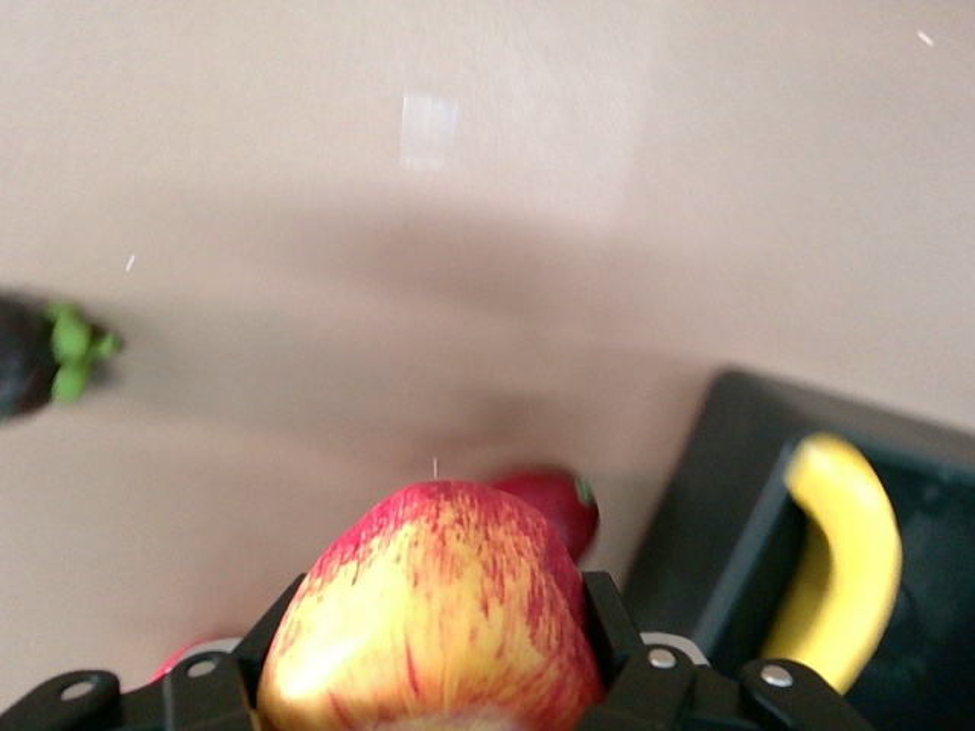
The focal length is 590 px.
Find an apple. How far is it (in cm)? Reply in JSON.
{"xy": [434, 617], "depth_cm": 10.1}
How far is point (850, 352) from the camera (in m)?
0.293
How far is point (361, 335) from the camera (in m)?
0.290
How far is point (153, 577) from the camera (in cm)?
34.1
